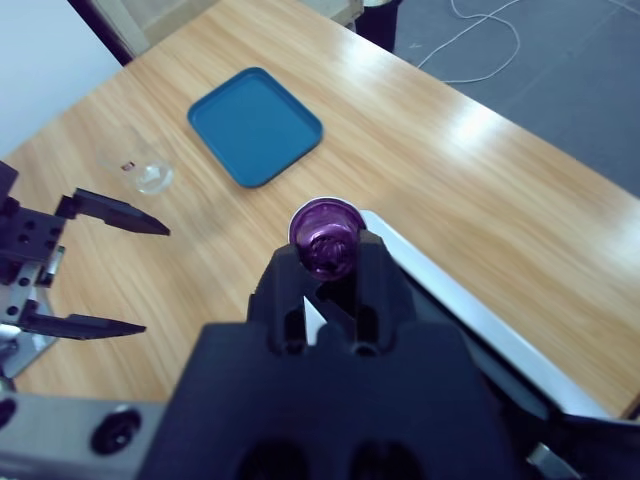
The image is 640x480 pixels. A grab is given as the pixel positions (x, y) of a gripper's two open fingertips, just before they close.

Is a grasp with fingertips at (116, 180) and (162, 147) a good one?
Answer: Yes

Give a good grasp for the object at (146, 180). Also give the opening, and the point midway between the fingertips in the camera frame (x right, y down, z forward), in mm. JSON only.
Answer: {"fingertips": [[114, 179], [156, 139]], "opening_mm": 89, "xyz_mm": [-304, -150, 467]}

